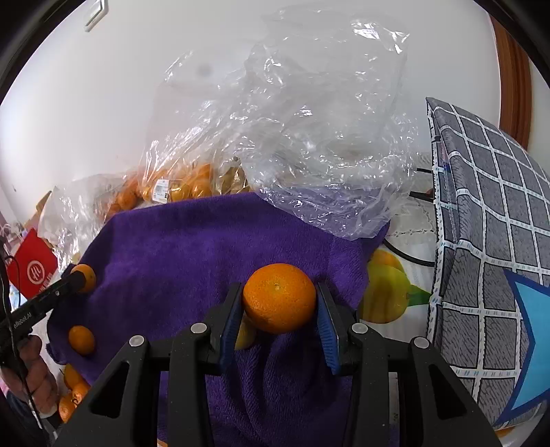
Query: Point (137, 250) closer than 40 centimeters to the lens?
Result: yes
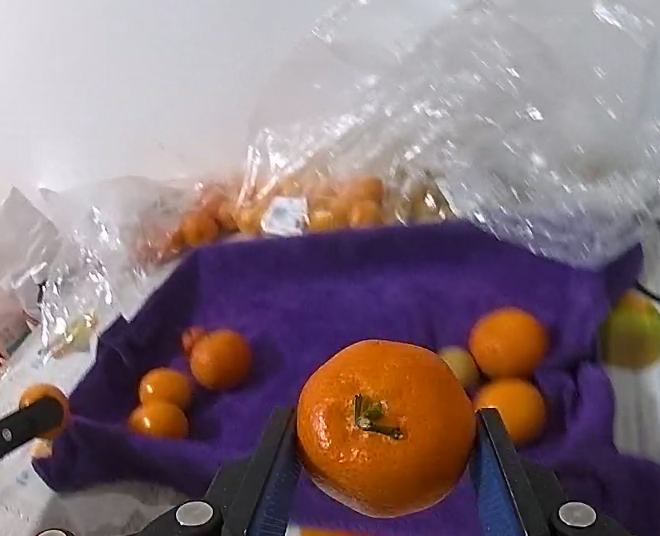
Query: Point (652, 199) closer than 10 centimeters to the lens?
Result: no
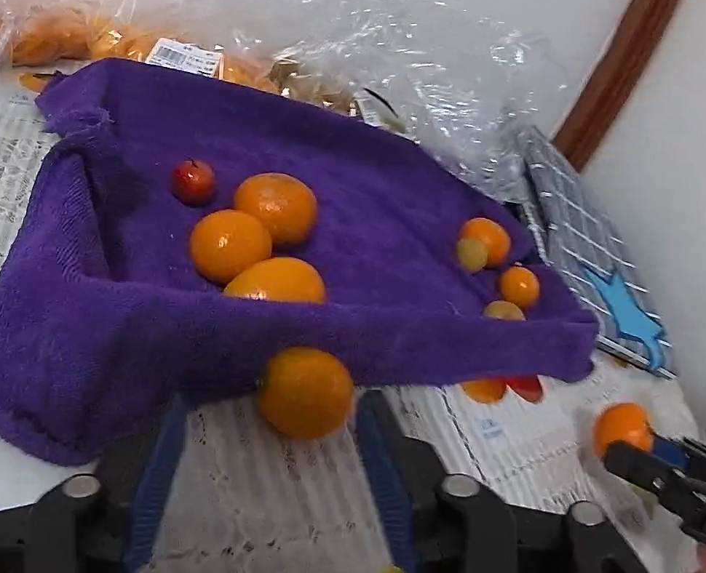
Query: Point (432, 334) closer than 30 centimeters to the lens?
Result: yes
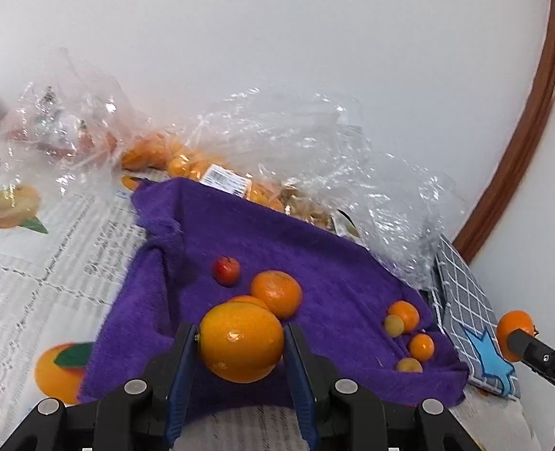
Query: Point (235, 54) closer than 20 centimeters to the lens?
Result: no
